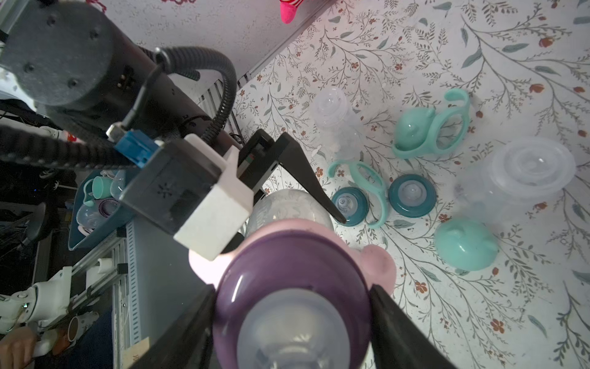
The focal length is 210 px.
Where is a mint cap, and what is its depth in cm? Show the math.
Position in the image: (465, 240)
Edge pixels: (452, 266), (478, 222)
Apparent span = sqrt((478 - 452)^2 + (266 - 222)^2) = 51 px
Physical span ≈ 6.4 cm
Depth = focal length * physical span / apparent span = 210 * 6.4 / 51 = 26.4 cm
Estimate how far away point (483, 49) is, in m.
0.354
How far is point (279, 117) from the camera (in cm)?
51.5
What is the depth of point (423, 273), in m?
0.315
